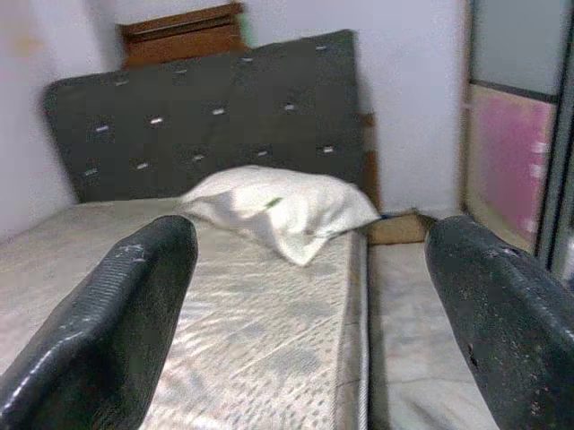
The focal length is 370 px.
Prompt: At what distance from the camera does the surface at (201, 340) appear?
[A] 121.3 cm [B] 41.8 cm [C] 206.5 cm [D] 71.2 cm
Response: D

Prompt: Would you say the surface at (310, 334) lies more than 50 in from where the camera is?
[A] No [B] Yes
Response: A

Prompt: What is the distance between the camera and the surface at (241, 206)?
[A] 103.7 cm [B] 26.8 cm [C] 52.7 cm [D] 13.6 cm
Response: A

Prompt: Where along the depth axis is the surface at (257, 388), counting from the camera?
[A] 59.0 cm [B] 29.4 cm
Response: A

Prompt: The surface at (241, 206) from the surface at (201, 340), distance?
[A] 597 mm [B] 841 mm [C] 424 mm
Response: C

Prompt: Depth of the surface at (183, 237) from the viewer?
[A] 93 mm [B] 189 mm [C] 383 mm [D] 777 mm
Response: A

